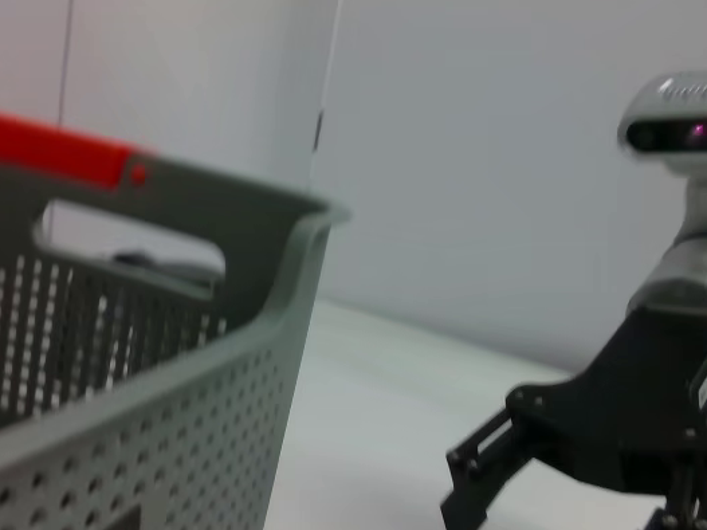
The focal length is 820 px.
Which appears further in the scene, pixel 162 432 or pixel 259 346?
pixel 259 346

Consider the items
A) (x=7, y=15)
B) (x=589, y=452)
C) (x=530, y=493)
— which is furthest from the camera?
(x=530, y=493)

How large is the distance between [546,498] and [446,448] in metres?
0.079

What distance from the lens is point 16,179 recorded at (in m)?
0.425

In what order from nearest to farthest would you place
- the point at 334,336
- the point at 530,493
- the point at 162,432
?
the point at 162,432, the point at 530,493, the point at 334,336

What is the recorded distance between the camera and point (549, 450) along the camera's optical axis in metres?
0.364

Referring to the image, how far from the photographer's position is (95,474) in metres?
0.209

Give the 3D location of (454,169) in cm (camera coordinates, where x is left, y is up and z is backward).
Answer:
(-10.4, 9.9, -84.9)

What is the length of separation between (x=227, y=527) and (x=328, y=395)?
1.105 ft

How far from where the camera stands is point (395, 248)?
879 millimetres

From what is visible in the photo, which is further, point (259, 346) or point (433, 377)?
point (433, 377)

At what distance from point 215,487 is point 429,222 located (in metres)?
0.606

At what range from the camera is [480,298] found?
863mm

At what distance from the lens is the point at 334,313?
2.843ft

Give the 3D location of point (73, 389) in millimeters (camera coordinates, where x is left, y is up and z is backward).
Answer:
(148, -66, -431)

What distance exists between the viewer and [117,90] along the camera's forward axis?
0.579m

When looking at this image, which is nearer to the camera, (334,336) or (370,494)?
(370,494)

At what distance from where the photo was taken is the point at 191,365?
0.234 metres

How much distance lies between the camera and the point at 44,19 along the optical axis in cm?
50.4

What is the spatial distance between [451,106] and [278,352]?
0.576 meters

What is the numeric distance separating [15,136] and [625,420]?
0.325 m

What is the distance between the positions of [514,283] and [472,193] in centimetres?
10.3

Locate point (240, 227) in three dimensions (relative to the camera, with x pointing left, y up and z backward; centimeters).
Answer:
(5.3, 1.8, -38.1)
